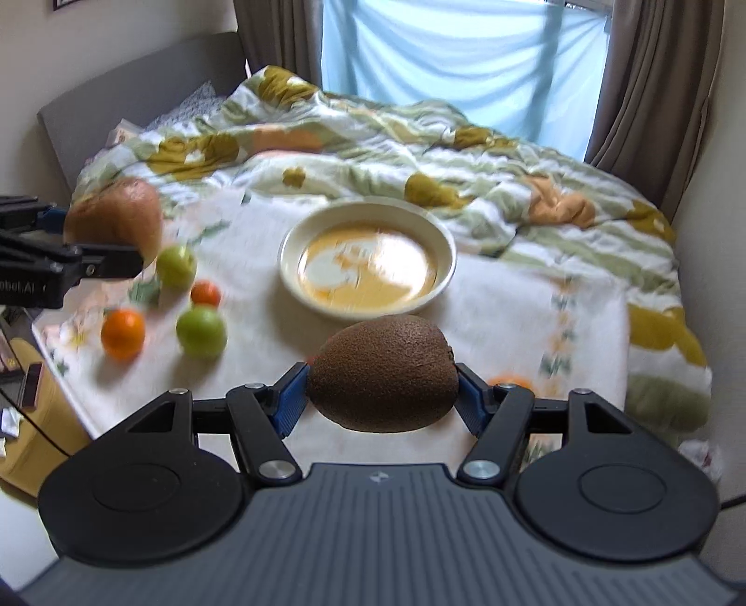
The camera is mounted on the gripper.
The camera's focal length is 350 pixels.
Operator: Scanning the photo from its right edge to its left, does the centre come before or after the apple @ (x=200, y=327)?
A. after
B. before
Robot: B. before
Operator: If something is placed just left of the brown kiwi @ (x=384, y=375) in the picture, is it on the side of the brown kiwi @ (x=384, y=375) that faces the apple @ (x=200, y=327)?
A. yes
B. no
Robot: A. yes
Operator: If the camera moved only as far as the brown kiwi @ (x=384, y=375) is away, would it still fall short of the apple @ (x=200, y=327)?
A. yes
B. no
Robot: A. yes
